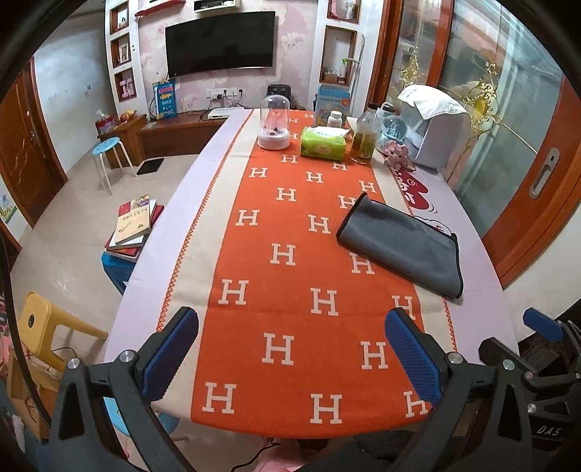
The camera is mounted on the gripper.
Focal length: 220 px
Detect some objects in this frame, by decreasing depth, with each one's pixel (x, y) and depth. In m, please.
1. book: [133, 219]; 0.682 m
2. book: [139, 241]; 0.645 m
3. glass dome lamp: [274, 133]; 0.642 m
4. book: [132, 254]; 0.638 m
5. pink plush toy: [396, 154]; 0.633 m
6. green tissue pack: [326, 143]; 0.605 m
7. glass bottle: [366, 131]; 0.566 m
8. white towel: [430, 102]; 0.518 m
9. gray folded cloth: [395, 239]; 0.447 m

